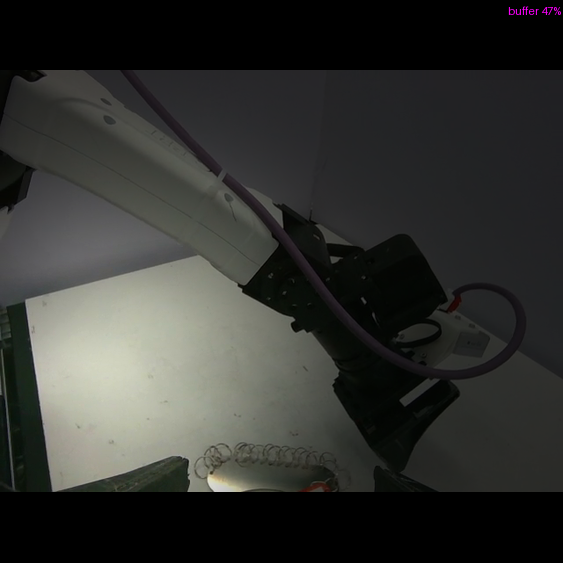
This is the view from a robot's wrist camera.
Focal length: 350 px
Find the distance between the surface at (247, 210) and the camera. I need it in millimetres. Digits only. 237
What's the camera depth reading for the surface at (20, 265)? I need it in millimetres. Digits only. 615
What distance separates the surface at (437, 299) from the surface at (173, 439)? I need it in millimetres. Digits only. 334
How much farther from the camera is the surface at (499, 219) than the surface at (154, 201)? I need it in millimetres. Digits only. 361
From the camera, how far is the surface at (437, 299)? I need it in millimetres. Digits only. 283
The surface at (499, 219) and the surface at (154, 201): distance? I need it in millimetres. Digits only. 583
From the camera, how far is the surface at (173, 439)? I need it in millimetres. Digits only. 409
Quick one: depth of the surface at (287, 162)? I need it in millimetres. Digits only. 849
